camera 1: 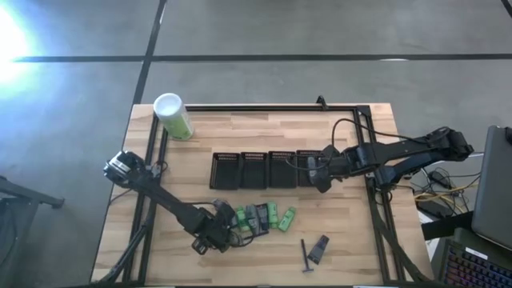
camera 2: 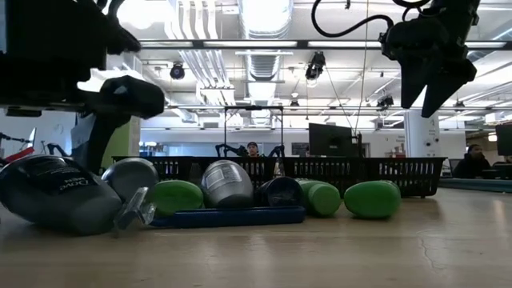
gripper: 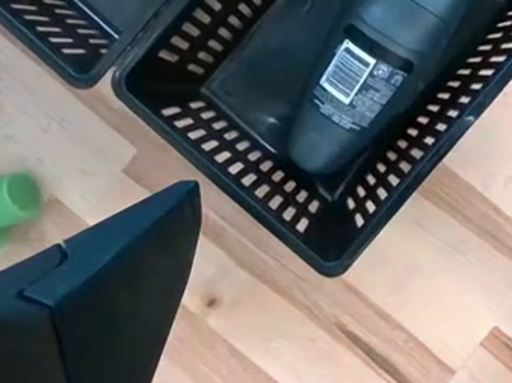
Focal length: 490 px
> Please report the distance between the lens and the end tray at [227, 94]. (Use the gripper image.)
237 millimeters.
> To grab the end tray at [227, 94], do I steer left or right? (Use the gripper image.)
Left.
